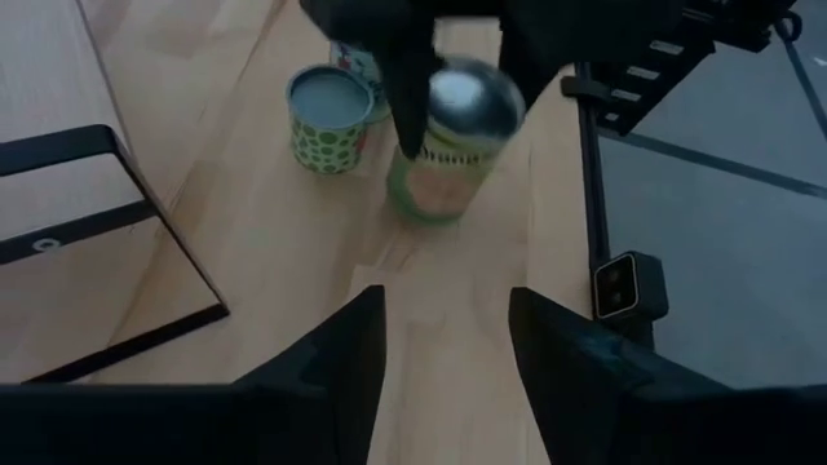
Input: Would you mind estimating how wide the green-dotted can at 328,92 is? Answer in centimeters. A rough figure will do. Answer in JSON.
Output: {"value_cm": 6}
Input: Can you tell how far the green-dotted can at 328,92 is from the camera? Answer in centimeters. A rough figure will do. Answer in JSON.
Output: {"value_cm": 32}
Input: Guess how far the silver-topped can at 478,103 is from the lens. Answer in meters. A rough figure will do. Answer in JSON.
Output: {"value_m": 0.23}
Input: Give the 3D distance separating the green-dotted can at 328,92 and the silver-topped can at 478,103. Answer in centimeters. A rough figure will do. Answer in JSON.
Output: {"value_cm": 14}
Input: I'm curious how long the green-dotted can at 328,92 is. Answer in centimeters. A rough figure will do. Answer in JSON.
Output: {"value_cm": 8}
